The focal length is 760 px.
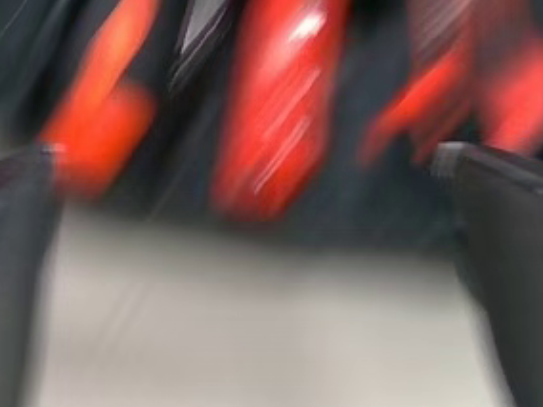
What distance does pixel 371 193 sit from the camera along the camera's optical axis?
0.527 feet

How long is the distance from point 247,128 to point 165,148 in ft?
0.06

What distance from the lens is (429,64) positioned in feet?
0.56

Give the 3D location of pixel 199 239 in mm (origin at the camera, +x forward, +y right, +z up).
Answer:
(160, -15, -7)

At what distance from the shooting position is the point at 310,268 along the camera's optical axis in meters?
0.16

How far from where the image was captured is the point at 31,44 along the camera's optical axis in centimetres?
16.5

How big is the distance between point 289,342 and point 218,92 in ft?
0.18

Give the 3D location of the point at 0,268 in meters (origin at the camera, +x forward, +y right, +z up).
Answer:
(0.071, -0.026, -0.006)

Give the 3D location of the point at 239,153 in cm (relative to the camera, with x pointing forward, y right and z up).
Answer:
(16.2, -0.7, 1.1)

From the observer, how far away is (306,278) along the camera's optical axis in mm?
157

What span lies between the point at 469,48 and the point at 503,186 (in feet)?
0.30

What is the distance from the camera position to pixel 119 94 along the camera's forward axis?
0.532 feet

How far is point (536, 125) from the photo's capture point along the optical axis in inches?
6.44

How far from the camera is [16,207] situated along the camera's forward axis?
78 millimetres

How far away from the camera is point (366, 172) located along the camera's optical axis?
0.16 m
